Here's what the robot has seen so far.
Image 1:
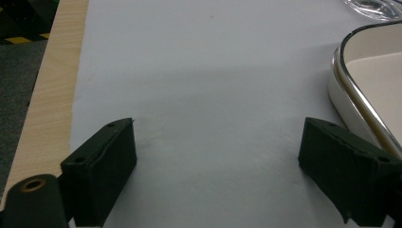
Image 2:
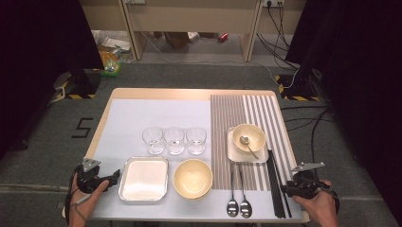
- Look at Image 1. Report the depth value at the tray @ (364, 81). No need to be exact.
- about 12 cm
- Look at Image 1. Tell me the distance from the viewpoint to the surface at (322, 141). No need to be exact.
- about 7 cm
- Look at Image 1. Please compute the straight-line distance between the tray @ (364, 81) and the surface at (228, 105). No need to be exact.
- about 8 cm
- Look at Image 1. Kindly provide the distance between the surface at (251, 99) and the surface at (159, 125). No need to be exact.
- about 5 cm
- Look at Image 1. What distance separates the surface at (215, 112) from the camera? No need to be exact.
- about 12 cm
